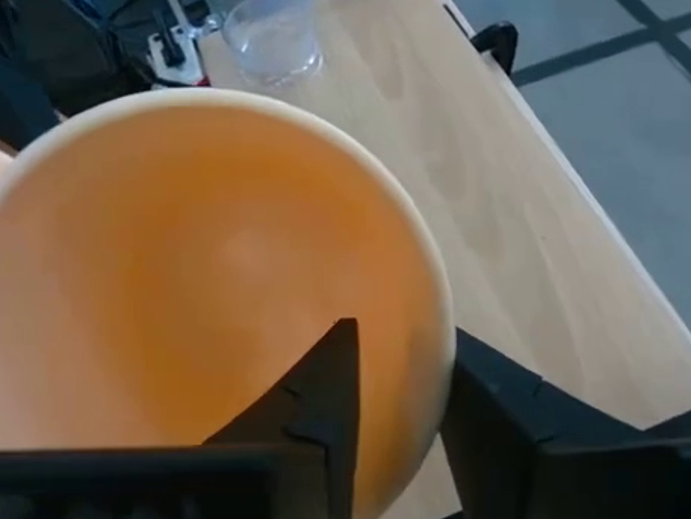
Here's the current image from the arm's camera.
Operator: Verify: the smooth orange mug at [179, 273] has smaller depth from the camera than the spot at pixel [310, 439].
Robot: no
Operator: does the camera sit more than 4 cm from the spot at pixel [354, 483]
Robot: yes
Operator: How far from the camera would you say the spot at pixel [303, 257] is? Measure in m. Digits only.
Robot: 0.132
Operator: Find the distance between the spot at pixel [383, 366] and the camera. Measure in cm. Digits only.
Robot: 10.9
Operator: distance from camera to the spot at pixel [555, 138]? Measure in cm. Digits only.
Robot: 153.2
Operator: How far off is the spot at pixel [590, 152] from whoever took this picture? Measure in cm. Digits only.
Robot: 149.6
